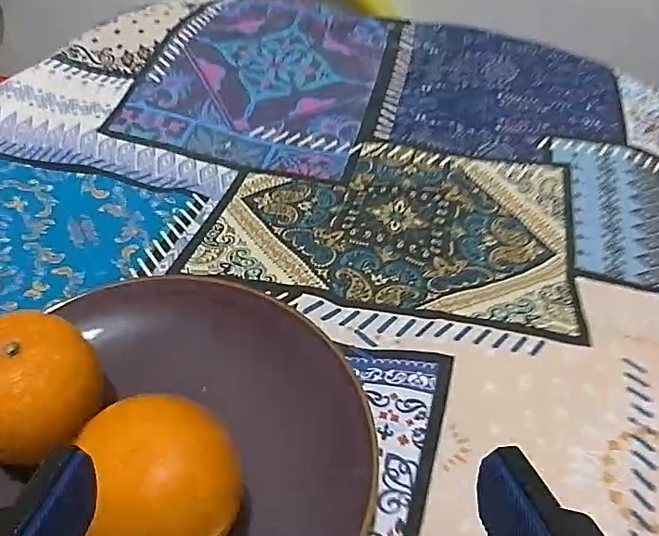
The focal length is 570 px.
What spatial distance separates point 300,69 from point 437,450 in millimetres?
376

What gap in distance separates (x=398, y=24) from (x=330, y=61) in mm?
108

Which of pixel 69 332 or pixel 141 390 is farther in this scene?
pixel 141 390

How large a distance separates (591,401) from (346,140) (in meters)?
0.277

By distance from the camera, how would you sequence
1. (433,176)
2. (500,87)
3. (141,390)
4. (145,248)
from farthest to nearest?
1. (500,87)
2. (433,176)
3. (145,248)
4. (141,390)

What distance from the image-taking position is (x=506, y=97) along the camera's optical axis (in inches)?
18.35

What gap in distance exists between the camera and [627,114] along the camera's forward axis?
0.440 m

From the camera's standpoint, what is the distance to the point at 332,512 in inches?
7.92

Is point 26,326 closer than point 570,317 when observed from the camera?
Yes

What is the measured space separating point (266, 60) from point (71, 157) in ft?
0.661

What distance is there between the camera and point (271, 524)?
205 mm

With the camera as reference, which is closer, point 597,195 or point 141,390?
point 141,390

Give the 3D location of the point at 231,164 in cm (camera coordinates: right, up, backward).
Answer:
(-7.4, 7.9, -42.7)

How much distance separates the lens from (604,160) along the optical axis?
41.2 centimetres

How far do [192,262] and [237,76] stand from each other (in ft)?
0.703

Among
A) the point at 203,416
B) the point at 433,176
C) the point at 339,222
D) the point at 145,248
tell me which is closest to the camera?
the point at 203,416

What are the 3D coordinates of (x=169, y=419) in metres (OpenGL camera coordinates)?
(-0.055, -0.052, -0.188)

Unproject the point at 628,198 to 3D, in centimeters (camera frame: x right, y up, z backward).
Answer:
(22.6, 5.5, -39.0)

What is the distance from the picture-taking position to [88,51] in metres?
0.473

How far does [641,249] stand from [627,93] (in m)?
0.181

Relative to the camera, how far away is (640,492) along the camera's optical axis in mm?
220

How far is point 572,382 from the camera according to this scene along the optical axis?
267 mm

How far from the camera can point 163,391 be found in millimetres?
247
